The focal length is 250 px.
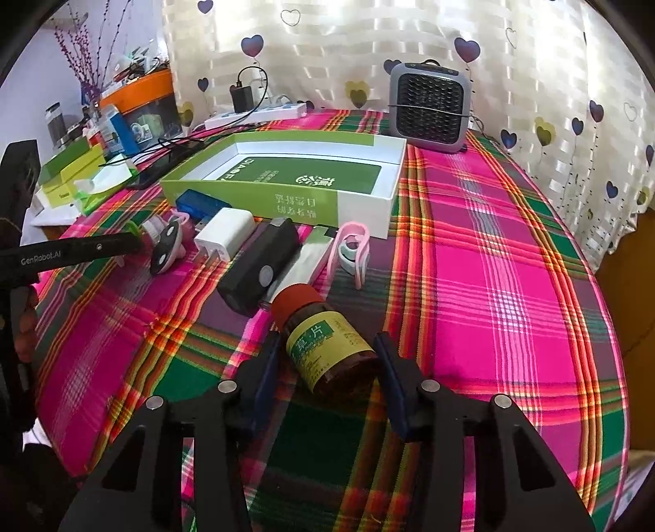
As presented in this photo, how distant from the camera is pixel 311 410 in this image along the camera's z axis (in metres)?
0.105

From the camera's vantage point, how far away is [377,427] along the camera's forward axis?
0.321 feet

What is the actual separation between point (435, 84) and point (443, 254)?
0.255 meters

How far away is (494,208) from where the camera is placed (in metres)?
0.210

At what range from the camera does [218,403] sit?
67 mm

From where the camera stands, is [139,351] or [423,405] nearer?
[423,405]

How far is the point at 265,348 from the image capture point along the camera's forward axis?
0.327 feet

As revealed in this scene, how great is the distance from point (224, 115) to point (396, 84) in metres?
0.443

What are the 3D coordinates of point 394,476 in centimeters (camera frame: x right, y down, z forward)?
(3.0, 8.8, 8.1)

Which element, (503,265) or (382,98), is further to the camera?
(382,98)

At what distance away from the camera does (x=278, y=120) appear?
47.3 centimetres

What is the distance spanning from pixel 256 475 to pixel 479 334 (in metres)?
0.139

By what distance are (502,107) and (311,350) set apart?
62.5 centimetres

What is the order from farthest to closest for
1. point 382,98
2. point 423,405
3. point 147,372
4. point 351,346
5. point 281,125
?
point 382,98 > point 281,125 > point 147,372 > point 351,346 > point 423,405

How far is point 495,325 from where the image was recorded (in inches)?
4.99

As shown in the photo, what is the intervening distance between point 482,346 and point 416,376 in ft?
0.218

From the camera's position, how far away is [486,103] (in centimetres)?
38.6

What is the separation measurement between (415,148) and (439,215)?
167 millimetres

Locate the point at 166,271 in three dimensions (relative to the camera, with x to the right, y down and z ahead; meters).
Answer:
(-0.128, -0.002, 0.173)

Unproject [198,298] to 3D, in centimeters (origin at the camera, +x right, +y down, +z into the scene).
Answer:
(-8.5, 1.6, 15.3)

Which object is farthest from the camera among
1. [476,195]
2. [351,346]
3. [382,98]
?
[382,98]

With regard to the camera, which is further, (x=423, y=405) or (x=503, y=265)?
(x=503, y=265)

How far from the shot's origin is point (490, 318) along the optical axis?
0.131 meters
